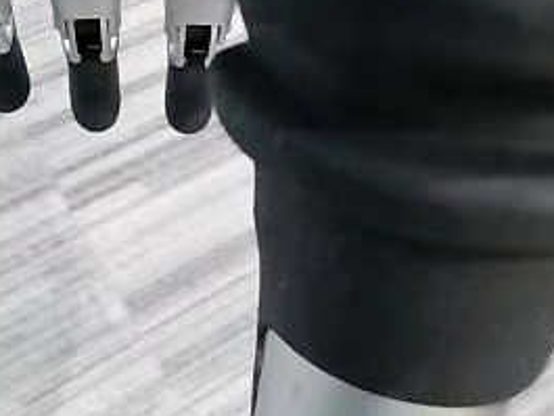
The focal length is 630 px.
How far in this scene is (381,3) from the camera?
59 millimetres

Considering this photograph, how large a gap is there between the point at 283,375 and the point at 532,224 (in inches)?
1.36

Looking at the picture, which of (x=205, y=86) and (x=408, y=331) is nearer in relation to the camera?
(x=408, y=331)

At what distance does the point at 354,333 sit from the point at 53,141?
1.847ft

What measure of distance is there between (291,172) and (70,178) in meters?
0.548

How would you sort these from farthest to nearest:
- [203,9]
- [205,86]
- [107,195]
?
1. [107,195]
2. [205,86]
3. [203,9]

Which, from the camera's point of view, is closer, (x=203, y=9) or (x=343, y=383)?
(x=343, y=383)

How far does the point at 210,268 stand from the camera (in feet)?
2.001

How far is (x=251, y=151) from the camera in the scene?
2.88 inches

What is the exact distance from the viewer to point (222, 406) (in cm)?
57.3

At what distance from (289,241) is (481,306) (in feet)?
0.068

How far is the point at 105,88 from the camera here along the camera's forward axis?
188mm

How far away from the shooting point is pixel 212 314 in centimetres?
59.7

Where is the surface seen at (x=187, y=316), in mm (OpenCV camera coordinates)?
(-84, 103, 585)

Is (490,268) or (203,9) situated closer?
(490,268)

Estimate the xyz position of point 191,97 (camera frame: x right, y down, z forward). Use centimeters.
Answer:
(-2.6, -3.3, 19.0)

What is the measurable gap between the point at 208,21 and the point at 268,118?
102 millimetres

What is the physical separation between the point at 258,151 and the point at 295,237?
0.034ft

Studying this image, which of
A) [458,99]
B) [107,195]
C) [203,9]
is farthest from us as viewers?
[107,195]

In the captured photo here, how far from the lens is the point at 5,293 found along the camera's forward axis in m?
0.523

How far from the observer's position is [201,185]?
63.2 cm

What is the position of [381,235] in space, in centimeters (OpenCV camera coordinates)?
(1.0, 0.3, 6.7)

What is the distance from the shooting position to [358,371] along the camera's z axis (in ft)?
0.246
